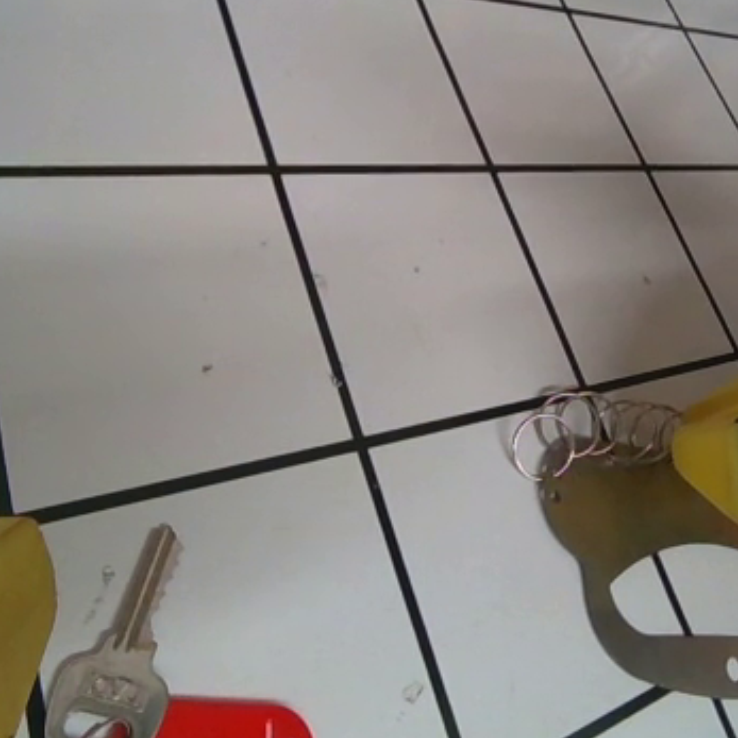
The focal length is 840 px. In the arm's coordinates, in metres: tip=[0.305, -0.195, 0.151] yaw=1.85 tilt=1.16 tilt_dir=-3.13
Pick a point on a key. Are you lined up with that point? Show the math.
Key: pixel (111, 685)
Where the gripper would land, going straight down: (125, 712)
Gap right in the image ≈ -0.004 m
Gap up in the image ≈ 0.005 m
Image right, in the arm's axes = (cos(yaw), sin(yaw)) = (cos(1.85), sin(1.85)) = (-0.276, 0.961)
Image up, in the arm's axes = (-sin(yaw), cos(yaw)) = (-0.961, -0.276)
Move = gap right * image right + gap up * image up = -0.004 * (-0.276, 0.961) + 0.005 * (-0.961, -0.276) = (-0.004, -0.005) m
Target = tip + move = (0.305, -0.195) + (-0.004, -0.005) = (0.301, -0.200) m
Length of the move = sqrt((-0.004)^2 + (-0.005)^2) = 0.006 m
Lined up (within 0.02 m)? 0.006 < 0.02, so yes
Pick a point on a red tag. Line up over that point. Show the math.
Red tag: pixel (203, 728)
Where the gripper would land, going straight down: (125, 712)
Gap right in the image ≈ 0.019 m
Gap up in the image ≈ -0.002 m
Image right, in the arm's axes = (cos(yaw), sin(yaw)) = (cos(1.85), sin(1.85)) = (-0.276, 0.961)
Image up, in the arm's axes = (-sin(yaw), cos(yaw)) = (-0.961, -0.276)
Move = gap right * image right + gap up * image up = 0.019 * (-0.276, 0.961) + (-0.002) * (-0.961, -0.276) = (-0.003, 0.019) m
Target = tip + move = (0.305, -0.195) + (-0.003, 0.019) = (0.302, -0.176) m
Length of the move = sqrt((-0.003)^2 + 0.019^2) = 0.019 m
Lined up to begin with (within 0.02 m)? 0.019 < 0.02, so yes
